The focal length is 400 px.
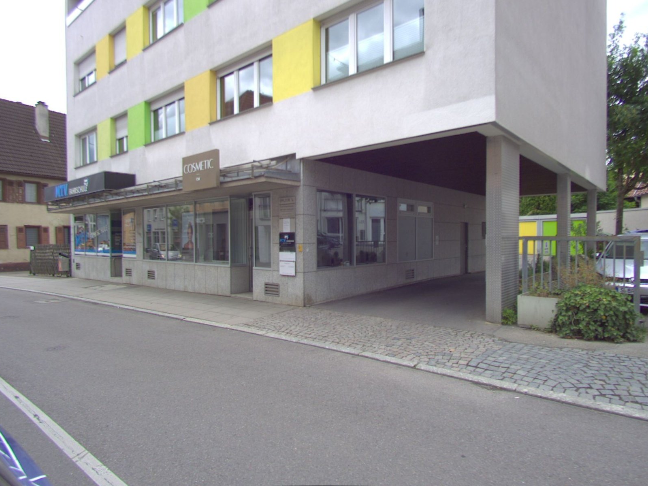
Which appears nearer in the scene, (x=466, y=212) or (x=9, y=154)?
(x=466, y=212)

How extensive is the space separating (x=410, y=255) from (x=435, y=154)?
421 centimetres

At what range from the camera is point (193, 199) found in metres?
11.4

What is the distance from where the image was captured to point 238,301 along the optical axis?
9.57 meters

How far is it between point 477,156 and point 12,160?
1093 inches

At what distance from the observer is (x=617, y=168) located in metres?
16.9

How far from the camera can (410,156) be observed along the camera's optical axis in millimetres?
8882

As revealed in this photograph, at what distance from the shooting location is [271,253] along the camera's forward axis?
33.2 ft

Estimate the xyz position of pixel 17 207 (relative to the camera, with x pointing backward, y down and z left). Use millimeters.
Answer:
(-24804, -2129, 18790)

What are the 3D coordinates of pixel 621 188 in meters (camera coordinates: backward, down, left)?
(-16.81, -2.21, -12.42)

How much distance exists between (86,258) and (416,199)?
45.0 ft

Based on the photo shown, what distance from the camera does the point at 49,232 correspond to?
26.4 m

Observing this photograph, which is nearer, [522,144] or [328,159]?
[522,144]

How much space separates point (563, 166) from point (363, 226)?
5.26m

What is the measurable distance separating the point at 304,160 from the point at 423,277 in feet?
20.1

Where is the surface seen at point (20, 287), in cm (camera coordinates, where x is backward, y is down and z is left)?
(-1431, 153, 1070)

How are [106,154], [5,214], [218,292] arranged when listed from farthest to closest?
[5,214] → [106,154] → [218,292]

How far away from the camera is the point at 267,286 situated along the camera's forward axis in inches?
374

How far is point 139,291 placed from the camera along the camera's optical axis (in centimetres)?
1204

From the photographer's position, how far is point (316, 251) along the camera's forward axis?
8.95 m

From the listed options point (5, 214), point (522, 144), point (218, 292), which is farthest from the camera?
point (5, 214)

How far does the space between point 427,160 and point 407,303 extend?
10.9 feet

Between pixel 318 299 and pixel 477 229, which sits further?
pixel 477 229
